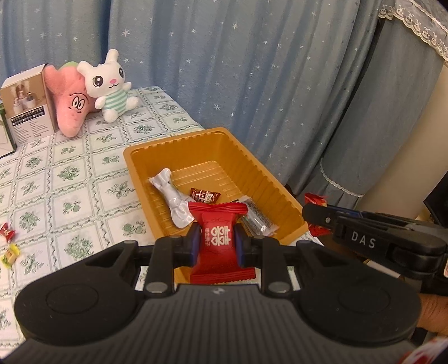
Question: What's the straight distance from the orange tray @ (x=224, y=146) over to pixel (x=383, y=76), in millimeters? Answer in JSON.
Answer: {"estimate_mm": 858}

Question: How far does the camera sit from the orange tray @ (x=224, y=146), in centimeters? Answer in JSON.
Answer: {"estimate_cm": 42.5}

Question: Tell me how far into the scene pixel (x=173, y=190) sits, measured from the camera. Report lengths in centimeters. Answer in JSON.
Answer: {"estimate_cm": 34.3}

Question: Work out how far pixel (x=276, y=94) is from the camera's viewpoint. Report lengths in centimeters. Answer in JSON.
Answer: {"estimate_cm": 97.9}

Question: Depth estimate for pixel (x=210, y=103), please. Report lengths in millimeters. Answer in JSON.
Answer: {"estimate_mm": 891}

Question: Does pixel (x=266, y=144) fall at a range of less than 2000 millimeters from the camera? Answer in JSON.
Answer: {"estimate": true}

